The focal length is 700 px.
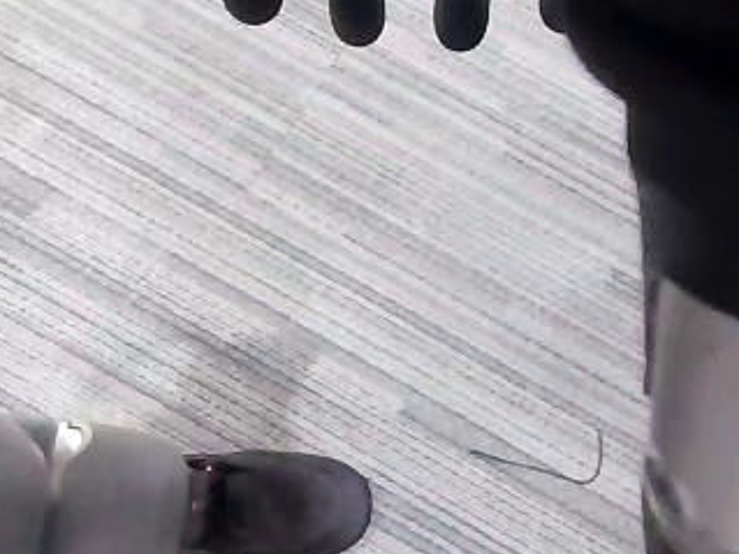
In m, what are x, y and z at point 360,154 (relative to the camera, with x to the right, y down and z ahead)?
(-0.007, -0.107, 0.603)

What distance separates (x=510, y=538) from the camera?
52.0 cm

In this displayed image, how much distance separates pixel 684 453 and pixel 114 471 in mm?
280

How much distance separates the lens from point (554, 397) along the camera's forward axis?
0.557 m

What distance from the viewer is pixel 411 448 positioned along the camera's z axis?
0.534 meters

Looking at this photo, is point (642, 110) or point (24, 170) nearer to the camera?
point (642, 110)

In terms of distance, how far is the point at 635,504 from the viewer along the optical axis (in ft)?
1.756

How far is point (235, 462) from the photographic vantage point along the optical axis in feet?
1.667

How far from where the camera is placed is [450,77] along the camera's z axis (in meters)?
0.631

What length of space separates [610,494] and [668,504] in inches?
18.61

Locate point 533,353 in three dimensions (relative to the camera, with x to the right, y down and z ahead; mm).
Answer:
(134, 61, 566)

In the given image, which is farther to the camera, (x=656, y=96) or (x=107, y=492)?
(x=107, y=492)

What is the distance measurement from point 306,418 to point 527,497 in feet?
0.565

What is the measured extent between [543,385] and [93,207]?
0.379 metres

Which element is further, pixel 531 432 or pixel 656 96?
pixel 531 432

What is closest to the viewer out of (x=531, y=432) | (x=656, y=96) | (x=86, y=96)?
(x=656, y=96)

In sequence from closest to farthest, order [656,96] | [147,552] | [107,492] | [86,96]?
1. [656,96]
2. [107,492]
3. [147,552]
4. [86,96]

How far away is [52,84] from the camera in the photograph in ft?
1.957

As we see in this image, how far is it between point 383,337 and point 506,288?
11.1 cm

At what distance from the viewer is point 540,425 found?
549 millimetres

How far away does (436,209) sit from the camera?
1.950 feet

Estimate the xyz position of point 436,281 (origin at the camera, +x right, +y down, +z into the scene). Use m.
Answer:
(0.057, 0.003, 0.576)

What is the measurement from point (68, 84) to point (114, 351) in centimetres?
23.1
